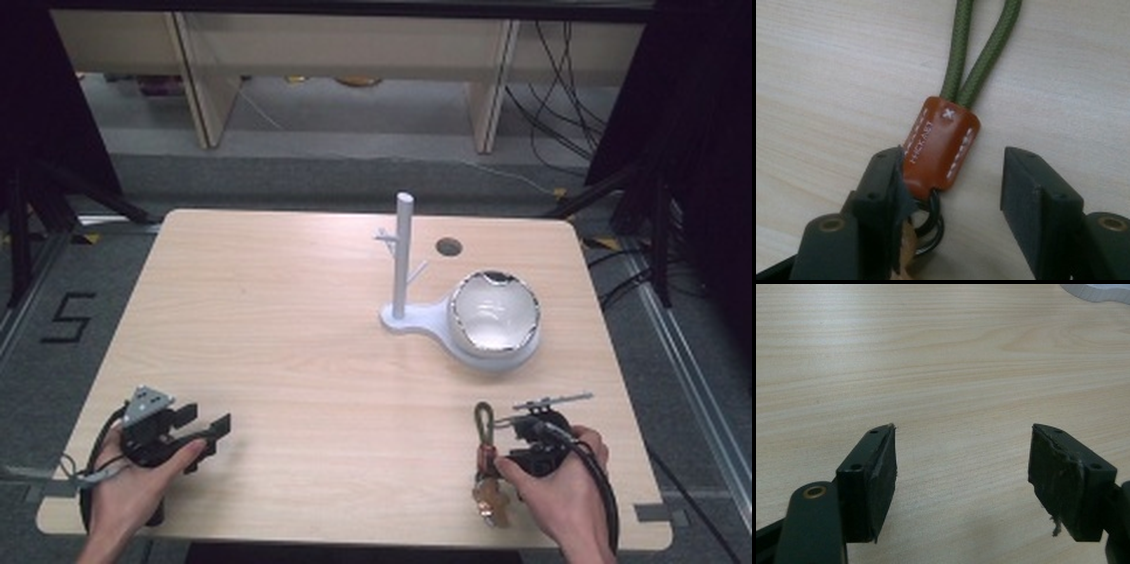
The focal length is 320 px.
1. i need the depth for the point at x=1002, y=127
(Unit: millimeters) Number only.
136
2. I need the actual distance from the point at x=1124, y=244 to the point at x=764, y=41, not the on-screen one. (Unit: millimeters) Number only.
171
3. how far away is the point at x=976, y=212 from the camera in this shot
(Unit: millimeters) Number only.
133
